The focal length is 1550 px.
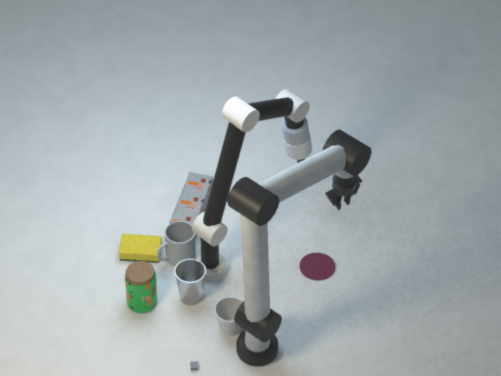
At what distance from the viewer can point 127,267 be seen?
163.74 inches

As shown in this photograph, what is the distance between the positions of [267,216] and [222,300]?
0.543m

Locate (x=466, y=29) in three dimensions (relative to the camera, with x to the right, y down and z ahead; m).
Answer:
(0.705, -0.518, 5.065)

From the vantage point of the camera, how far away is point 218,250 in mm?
4243

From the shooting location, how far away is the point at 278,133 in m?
4.712

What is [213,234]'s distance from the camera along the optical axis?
4.156m

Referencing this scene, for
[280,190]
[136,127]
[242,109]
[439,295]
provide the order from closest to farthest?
[280,190] → [242,109] → [439,295] → [136,127]

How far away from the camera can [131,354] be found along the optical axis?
4.115 m

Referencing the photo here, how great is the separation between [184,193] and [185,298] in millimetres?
357

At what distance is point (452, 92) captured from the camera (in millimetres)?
4852

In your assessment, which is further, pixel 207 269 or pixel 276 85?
pixel 276 85

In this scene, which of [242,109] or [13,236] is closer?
[242,109]

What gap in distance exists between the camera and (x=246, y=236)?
374.0cm

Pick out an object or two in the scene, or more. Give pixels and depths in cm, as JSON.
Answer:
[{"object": "jar", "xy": [141, 287], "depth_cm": 413.3}]

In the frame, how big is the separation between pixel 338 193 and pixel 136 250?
2.165 feet

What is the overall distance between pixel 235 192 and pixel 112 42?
1.477 meters

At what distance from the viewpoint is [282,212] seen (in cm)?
448.2

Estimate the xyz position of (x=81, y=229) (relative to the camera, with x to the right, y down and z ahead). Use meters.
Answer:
(-0.484, 0.120, 4.426)
